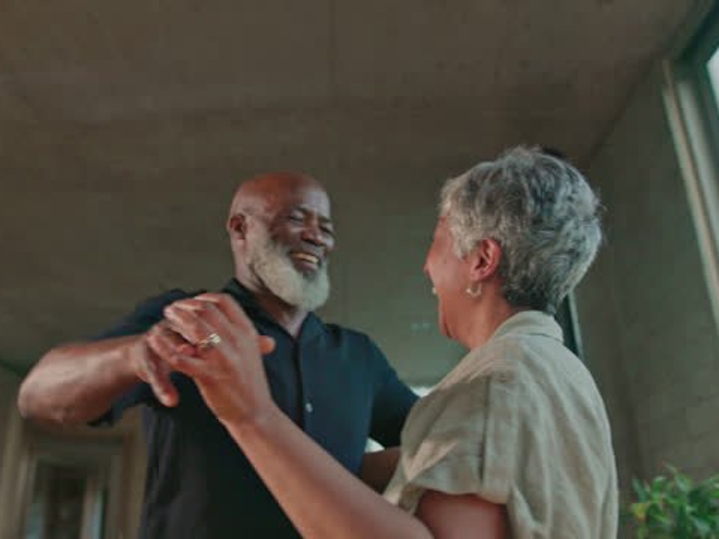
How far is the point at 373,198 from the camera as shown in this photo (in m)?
4.04

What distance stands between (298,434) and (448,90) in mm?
2670

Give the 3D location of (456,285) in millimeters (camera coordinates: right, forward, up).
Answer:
(129, 1019, -21)

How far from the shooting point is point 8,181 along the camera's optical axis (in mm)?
3747

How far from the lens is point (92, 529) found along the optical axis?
9.88 m

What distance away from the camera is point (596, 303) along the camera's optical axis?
3738 mm

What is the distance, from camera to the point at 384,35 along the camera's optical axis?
2827 millimetres

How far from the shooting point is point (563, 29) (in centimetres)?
284

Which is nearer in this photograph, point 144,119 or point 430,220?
point 144,119

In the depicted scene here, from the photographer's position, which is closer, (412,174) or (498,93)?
(498,93)

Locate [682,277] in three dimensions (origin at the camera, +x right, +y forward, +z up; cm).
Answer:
(117, 281, -3)

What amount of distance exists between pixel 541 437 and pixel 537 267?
27cm

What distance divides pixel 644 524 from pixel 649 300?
1.28 meters

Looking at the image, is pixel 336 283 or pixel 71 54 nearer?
pixel 71 54

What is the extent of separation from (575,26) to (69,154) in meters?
2.33

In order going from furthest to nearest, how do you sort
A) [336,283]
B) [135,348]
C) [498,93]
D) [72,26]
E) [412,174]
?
[336,283], [412,174], [498,93], [72,26], [135,348]

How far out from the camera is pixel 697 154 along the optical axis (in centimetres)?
278

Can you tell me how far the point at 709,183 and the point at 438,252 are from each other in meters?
2.01

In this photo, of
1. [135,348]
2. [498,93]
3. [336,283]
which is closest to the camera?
[135,348]

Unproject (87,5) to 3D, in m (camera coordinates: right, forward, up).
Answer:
(-0.97, 2.62, 0.94)

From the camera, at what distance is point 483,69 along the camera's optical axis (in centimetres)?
305

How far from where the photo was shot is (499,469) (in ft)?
2.36

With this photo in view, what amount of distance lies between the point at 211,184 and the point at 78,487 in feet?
25.4
